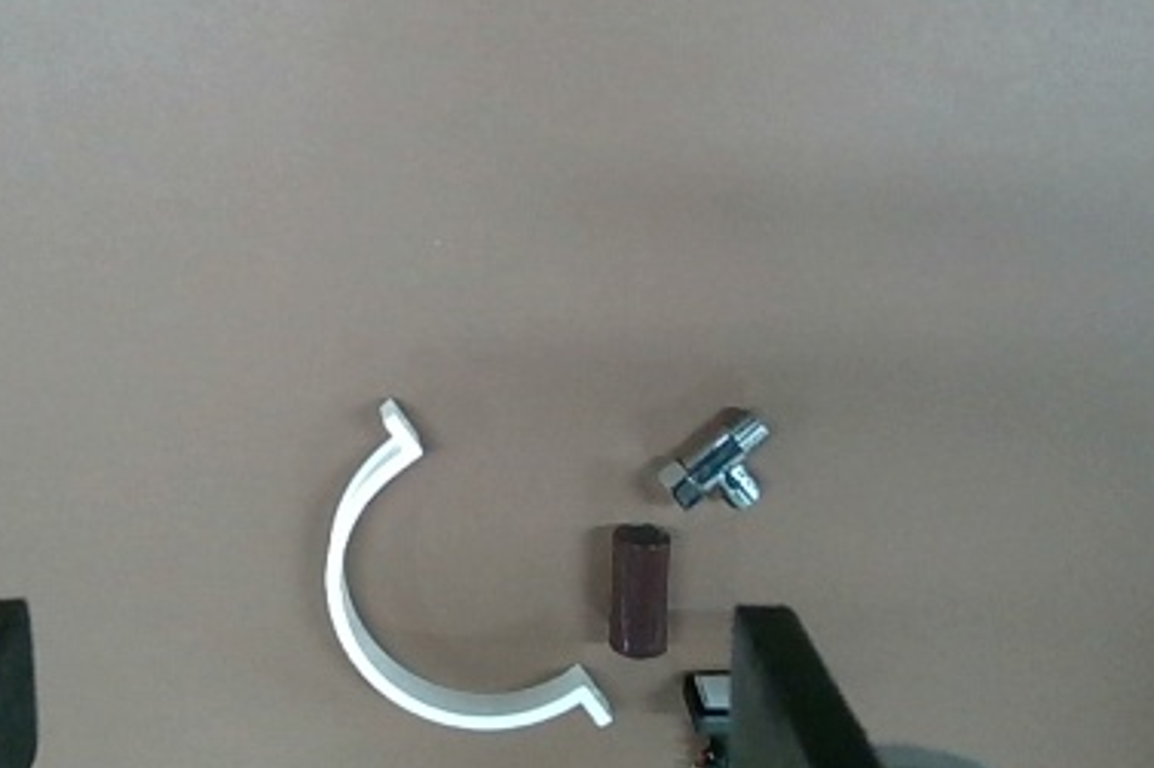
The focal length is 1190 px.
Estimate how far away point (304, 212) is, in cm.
58.7
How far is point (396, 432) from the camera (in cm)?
58.6
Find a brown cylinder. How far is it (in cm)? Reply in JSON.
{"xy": [641, 549], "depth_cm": 59.5}
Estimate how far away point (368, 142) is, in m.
0.584
